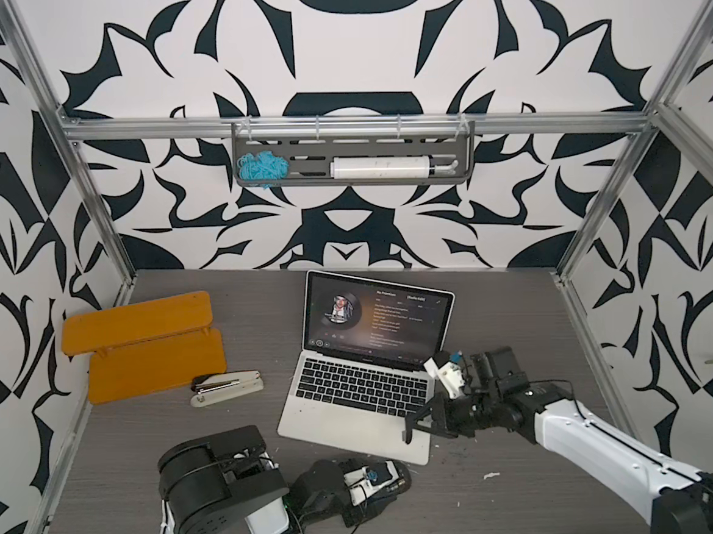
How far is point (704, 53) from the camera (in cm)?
81.8
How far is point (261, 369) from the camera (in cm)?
101.8
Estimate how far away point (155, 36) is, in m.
0.826
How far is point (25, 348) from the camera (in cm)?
86.5
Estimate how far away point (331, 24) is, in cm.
81.5
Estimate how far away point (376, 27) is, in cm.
81.6
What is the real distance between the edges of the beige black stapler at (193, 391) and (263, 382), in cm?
14.8
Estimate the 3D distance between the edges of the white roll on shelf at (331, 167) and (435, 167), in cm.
20.5
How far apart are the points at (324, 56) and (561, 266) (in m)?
0.829
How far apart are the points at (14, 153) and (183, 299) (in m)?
0.389
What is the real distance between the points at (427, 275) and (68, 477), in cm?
94.4
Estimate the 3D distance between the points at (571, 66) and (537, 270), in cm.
52.5
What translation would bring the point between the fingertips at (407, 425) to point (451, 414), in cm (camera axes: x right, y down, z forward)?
5.8, -3.5, -7.6
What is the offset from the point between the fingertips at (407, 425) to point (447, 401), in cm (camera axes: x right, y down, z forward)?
5.4, -5.5, -6.9
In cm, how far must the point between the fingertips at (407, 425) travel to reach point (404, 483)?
11.5
